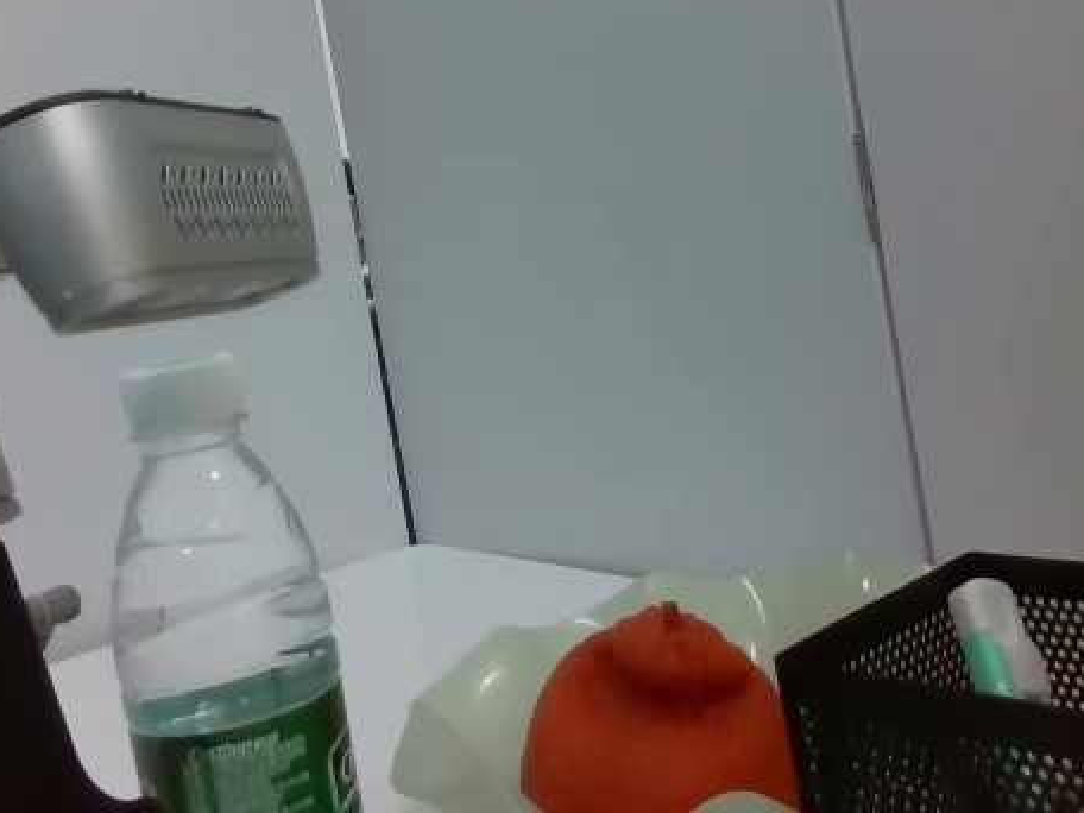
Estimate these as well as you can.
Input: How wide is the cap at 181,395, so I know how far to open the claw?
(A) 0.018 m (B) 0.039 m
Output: (A)
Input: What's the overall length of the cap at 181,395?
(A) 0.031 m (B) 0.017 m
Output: (A)
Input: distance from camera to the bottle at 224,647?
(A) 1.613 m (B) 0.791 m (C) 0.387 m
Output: (C)
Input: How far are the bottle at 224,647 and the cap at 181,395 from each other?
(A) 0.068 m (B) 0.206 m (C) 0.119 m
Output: (A)
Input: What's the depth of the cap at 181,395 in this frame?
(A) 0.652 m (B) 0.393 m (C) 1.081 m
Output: (B)
